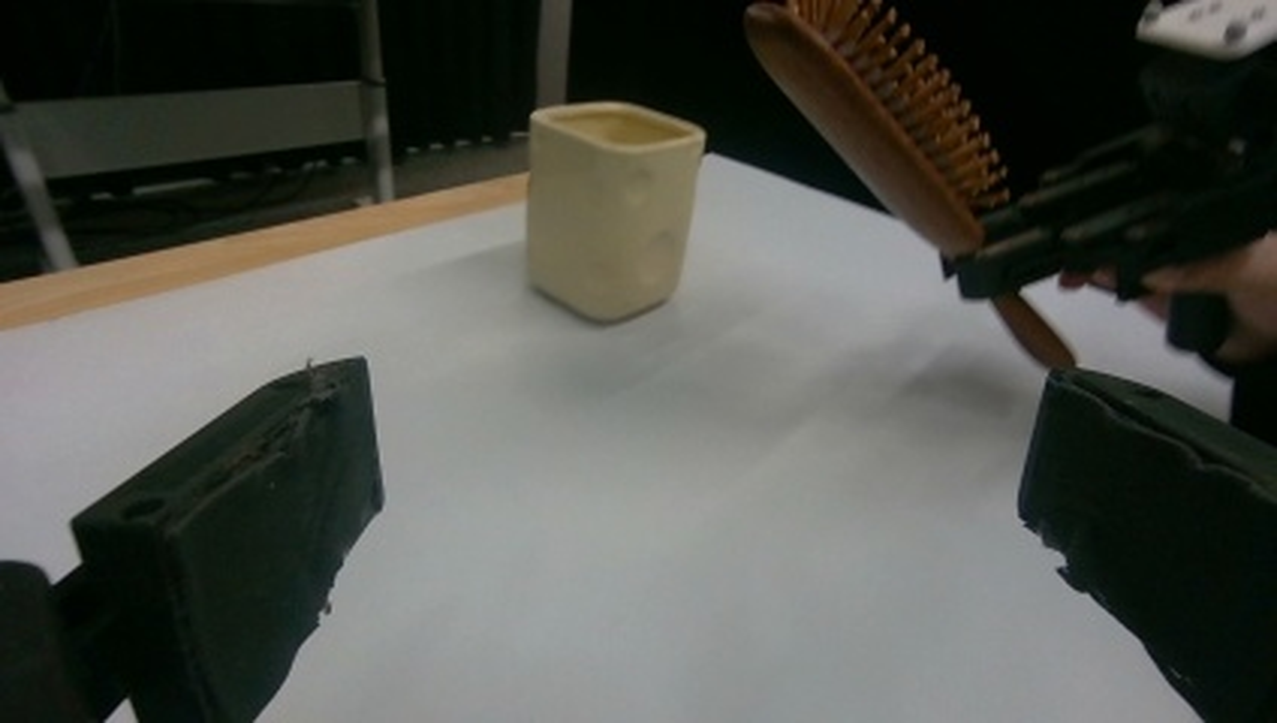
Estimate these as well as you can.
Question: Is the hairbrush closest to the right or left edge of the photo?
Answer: right

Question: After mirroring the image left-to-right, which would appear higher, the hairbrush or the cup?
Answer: the hairbrush

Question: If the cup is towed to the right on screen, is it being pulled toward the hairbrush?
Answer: yes

